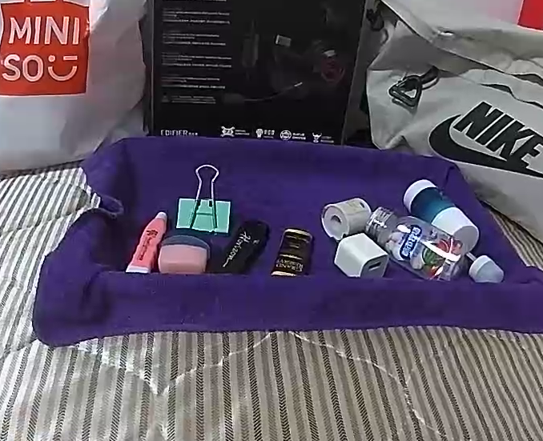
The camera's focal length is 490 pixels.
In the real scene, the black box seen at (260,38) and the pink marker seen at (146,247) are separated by 26 cm, point to point.
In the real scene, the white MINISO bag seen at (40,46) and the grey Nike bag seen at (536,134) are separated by 46 cm, point to point.
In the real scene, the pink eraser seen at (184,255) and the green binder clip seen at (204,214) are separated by 6 cm, point to point.
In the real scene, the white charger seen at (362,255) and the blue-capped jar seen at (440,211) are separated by 11 cm, point to point.
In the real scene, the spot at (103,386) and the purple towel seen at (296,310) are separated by 13 cm, point to point.
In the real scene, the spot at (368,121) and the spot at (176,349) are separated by 40 cm, point to point.
